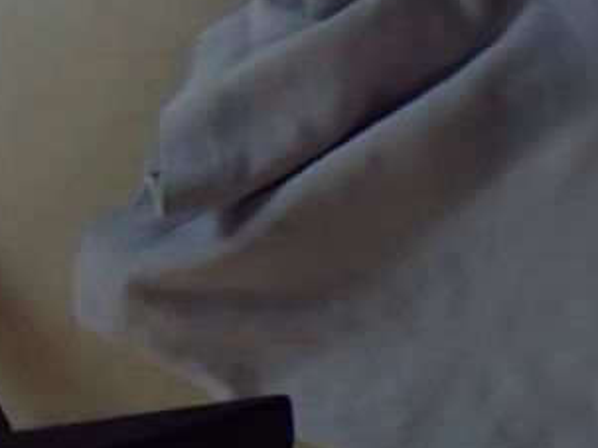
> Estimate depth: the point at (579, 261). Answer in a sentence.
From the viewpoint of this photo, the point at (579, 261) is 15.1 cm away.
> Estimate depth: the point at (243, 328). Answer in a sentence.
From the viewpoint of this photo, the point at (243, 328) is 19.1 cm away.
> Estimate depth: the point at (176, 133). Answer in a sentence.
From the viewpoint of this photo, the point at (176, 133) is 16.4 cm away.
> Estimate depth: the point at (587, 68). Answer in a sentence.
From the viewpoint of this photo, the point at (587, 68) is 14.4 cm away.
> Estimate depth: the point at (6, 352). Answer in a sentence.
From the viewpoint of this photo, the point at (6, 352) is 25.8 cm away.
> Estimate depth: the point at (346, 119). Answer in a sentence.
From the viewpoint of this photo, the point at (346, 119) is 15.7 cm away.
